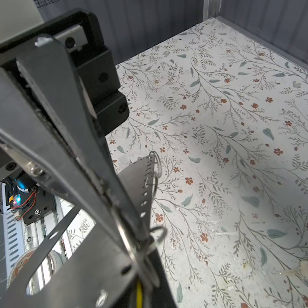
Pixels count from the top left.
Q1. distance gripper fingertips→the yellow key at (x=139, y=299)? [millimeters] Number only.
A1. 37

